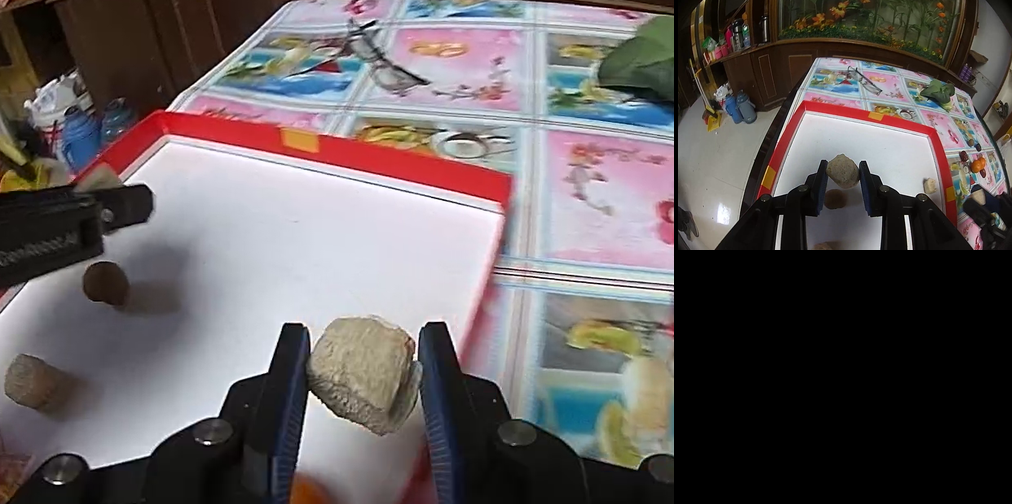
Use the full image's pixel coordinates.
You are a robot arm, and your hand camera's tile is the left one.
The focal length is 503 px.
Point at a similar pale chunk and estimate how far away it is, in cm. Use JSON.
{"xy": [360, 385], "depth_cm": 9.7}
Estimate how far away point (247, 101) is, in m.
0.391
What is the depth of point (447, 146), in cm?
32.2
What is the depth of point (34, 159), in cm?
164.6
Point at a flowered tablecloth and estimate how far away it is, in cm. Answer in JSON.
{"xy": [652, 182], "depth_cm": 27.3}
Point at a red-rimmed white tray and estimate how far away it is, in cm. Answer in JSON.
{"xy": [496, 186], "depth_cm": 25.4}
